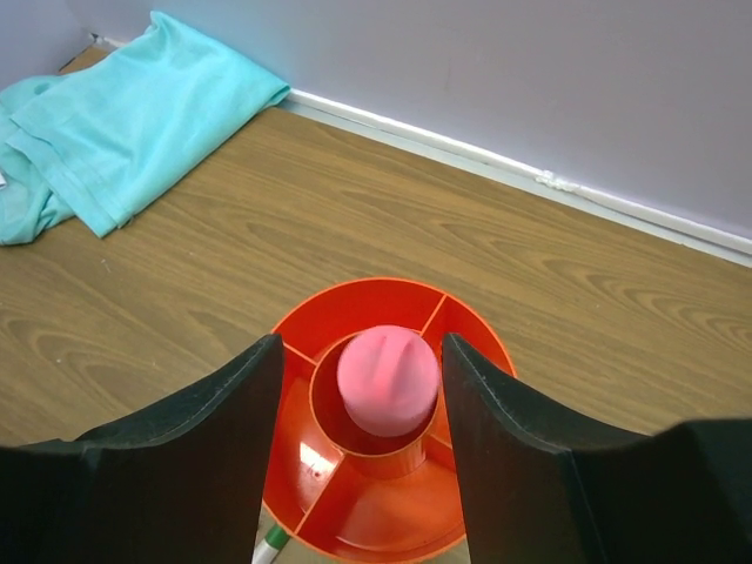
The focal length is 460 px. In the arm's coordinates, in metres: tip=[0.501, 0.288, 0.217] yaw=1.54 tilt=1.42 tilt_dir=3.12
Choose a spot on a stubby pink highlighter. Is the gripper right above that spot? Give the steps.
Stubby pink highlighter: at (388, 378)
Spot straight below the gripper: (371, 389)
Gap right in the picture ≈ 0.007 m
Gap up in the picture ≈ 0.003 m
Picture right, in the arm's axes = (cos(yaw), sin(yaw)) = (cos(1.54), sin(1.54)) = (0.031, 1.000)
Picture up, in the arm's axes = (-sin(yaw), cos(yaw)) = (-1.000, 0.031)
Move = gap right · picture right + gap up · picture up = 0.007 · (0.031, 1.000) + 0.003 · (-1.000, 0.031) = (-0.003, 0.007) m
New position = tip + move = (0.501, 0.288) + (-0.003, 0.007) = (0.498, 0.295) m
Length of the move = √((-0.003)² + 0.007²) = 0.008 m
Lined up (within 0.02 m)? 0.008 < 0.02, so yes
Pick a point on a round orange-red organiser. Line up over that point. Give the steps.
Round orange-red organiser: at (354, 310)
Spot straight below the gripper: (371, 389)
Gap right in the picture ≈ -0.016 m
Gap up in the picture ≈ 0.079 m
Picture right, in the arm's axes = (cos(yaw), sin(yaw)) = (cos(1.54), sin(1.54)) = (0.031, 1.000)
Picture up, in the arm's axes = (-sin(yaw), cos(yaw)) = (-1.000, 0.031)
Move = gap right · picture right + gap up · picture up = -0.016 · (0.031, 1.000) + 0.079 · (-1.000, 0.031) = (-0.079, -0.014) m
New position = tip + move = (0.501, 0.288) + (-0.079, -0.014) = (0.422, 0.274) m
Length of the move = √((-0.079)² + (-0.014)²) = 0.080 m
Already lined up (within 0.02 m)? 0.080 ≥ 0.02, so no
